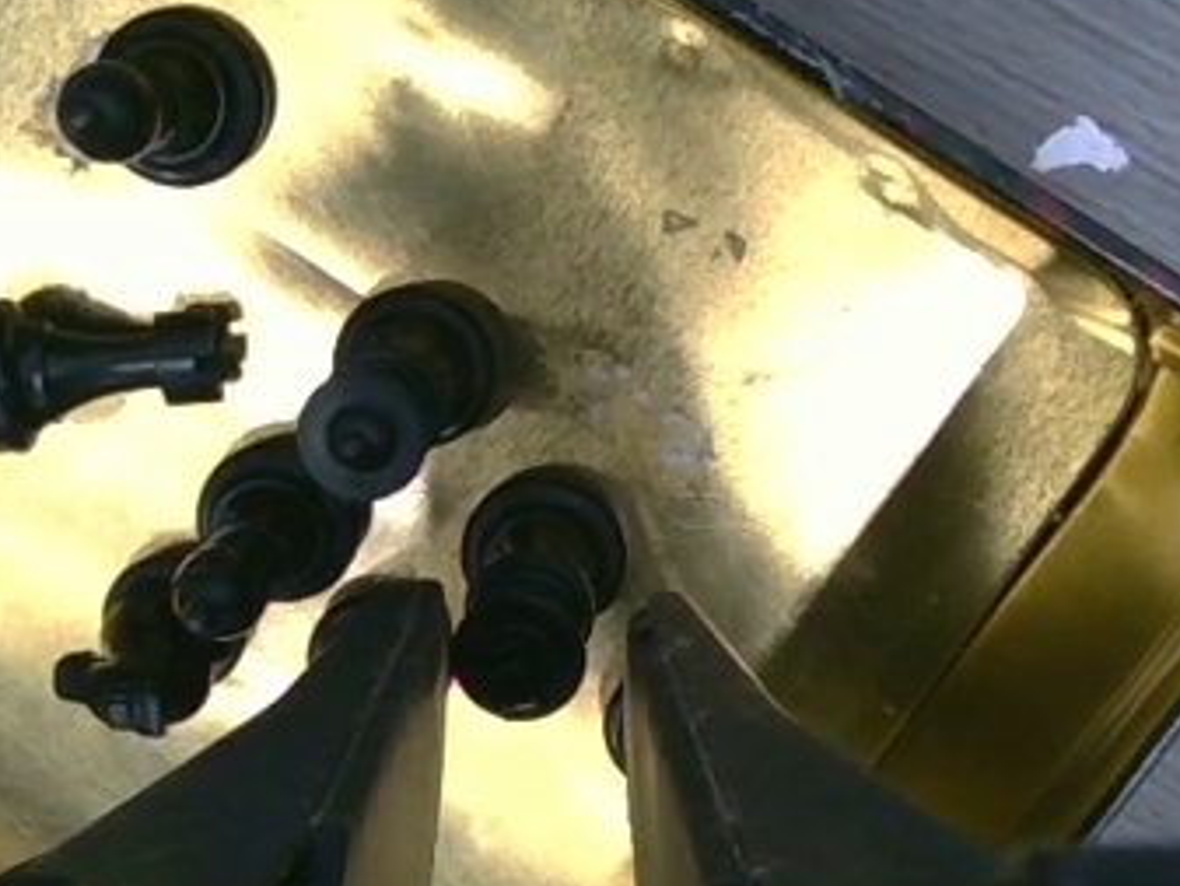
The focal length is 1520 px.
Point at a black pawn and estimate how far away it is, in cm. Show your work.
Pixel: (547, 530)
Edge pixels: (465, 585), (612, 600)
Span in the image = sqrt((612 - 465)**2 + (600 - 585)**2) = 148 px
Real span ~ 1.6 cm
Distance from the camera = focal length * real span / span in the image = 1520 * 1.6 / 148 = 16.4 cm
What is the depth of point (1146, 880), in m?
0.034
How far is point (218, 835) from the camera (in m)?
0.084
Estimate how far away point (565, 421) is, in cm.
18.0
